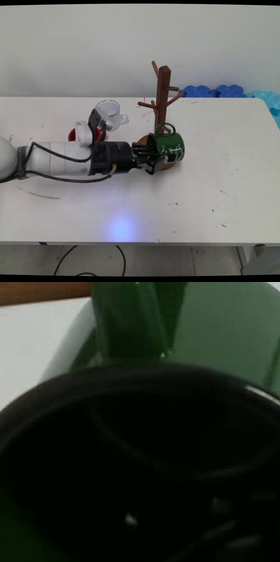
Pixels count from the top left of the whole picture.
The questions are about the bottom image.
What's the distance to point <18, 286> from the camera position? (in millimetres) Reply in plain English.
It's 193 mm away.

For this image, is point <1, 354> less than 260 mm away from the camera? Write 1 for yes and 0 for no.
0

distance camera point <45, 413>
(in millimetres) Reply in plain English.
Maybe 144 mm.

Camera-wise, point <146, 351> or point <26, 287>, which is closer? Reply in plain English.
Looks like point <146, 351>.

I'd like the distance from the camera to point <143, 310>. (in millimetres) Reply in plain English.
Its depth is about 141 mm.

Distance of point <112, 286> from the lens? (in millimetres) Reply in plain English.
Roughly 141 mm.

